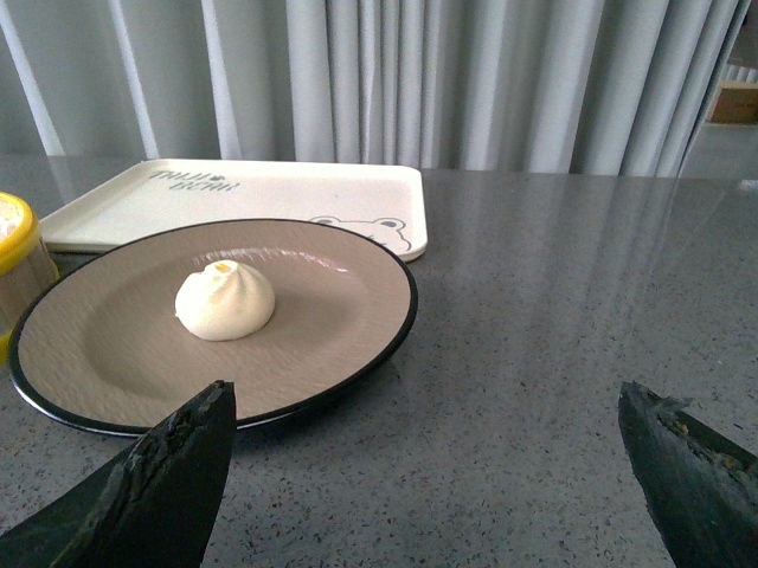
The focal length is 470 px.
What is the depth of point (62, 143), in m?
0.709
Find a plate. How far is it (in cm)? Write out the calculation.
Pixel: (103, 355)
Edge pixels: (10, 339), (414, 312)
Size in the image = √((414 − 10)² + (339 − 312)²) = 405 px
True size ≈ 21.3 cm
Distance from the camera = focal length × true size ÷ size in the image = 470 × 21.3 ÷ 405 = 24.7 cm
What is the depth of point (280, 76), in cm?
66.9
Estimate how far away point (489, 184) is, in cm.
65.0
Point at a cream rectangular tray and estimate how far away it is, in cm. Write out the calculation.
Pixel: (374, 201)
Edge pixels: (69, 204), (424, 213)
Size in the image = √((424 − 69)² + (213 − 204)²) = 355 px
True size ≈ 38.7 cm
Distance from the camera = focal length × true size ÷ size in the image = 470 × 38.7 ÷ 355 = 51.2 cm
